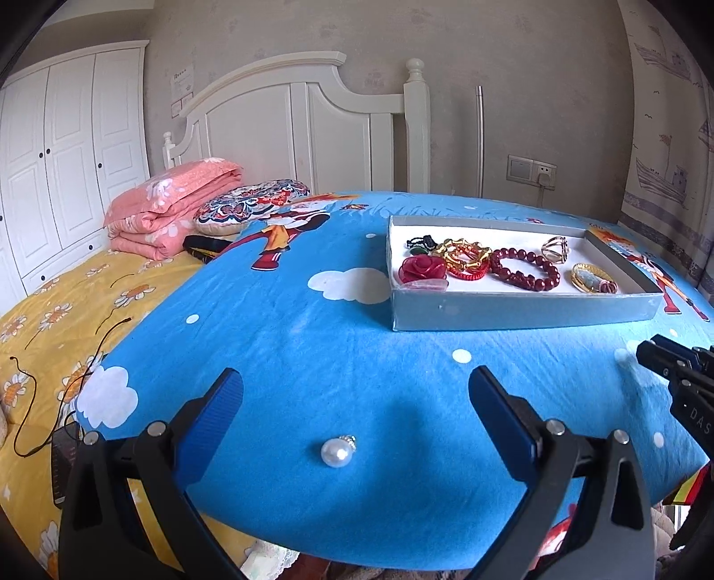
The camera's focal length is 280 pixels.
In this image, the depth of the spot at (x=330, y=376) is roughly sixteen centimetres.
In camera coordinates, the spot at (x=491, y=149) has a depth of seventy-three centimetres.
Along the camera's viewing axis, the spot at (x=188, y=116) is one hundred seven centimetres out.
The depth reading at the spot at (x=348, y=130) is eighty-five centimetres.
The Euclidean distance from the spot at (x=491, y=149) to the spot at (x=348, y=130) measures forty-nine centimetres.
